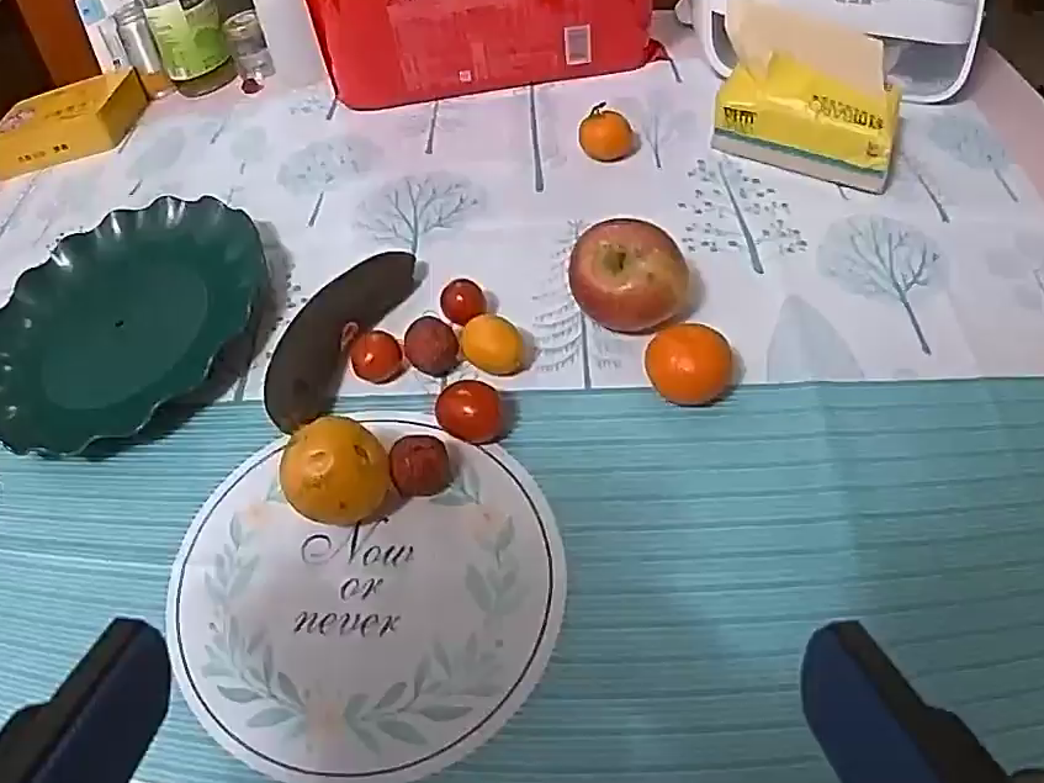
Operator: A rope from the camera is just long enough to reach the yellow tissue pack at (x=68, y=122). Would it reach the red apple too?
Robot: yes
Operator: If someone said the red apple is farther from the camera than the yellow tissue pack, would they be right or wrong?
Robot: wrong
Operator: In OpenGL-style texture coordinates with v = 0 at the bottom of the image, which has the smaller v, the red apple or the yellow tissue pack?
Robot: the red apple
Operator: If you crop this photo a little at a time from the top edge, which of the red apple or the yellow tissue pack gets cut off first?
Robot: the yellow tissue pack
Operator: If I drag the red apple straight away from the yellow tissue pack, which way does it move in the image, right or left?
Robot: right
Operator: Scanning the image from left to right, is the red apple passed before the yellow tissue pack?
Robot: no
